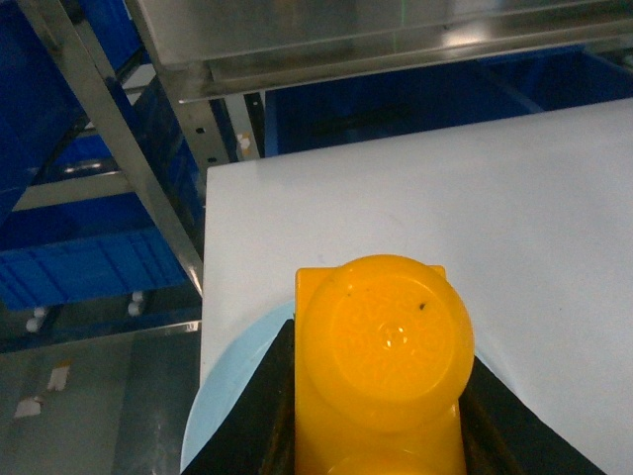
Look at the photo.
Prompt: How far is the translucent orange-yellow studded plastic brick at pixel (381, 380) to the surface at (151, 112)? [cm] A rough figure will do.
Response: 56 cm

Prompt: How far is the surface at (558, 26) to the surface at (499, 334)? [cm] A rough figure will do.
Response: 26 cm

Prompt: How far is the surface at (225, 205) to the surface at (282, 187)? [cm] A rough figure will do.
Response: 5 cm

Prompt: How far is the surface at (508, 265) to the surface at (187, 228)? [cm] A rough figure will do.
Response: 47 cm

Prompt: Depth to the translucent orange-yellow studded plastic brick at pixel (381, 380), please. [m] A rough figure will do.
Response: 0.06 m

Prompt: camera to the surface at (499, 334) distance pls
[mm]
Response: 263 mm

